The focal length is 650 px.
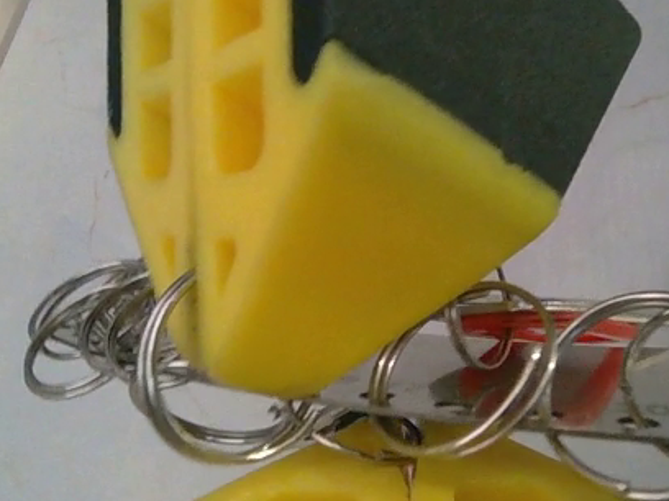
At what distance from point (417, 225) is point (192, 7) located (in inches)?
1.36

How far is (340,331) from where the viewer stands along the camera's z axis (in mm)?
73

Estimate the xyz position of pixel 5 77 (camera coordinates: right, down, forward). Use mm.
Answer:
(-309, -164, 631)

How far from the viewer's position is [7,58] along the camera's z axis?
0.647 m

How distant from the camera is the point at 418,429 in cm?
8.5

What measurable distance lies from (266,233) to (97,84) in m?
0.515

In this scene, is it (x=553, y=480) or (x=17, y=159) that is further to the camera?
(x=17, y=159)

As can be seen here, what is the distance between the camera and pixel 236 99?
6.9cm

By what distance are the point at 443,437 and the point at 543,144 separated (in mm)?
39

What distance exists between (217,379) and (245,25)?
0.038m

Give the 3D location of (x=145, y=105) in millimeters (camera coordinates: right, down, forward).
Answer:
(-24, -18, 83)

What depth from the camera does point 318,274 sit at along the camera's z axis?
0.215 feet

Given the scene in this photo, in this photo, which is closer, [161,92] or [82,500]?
[161,92]

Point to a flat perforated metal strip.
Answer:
(650, 390)

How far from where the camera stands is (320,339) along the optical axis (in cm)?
7.3

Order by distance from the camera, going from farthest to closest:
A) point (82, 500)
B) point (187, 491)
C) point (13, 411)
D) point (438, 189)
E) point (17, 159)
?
point (17, 159), point (13, 411), point (82, 500), point (187, 491), point (438, 189)

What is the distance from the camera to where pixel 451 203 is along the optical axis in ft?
0.209

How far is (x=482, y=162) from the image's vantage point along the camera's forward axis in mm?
63
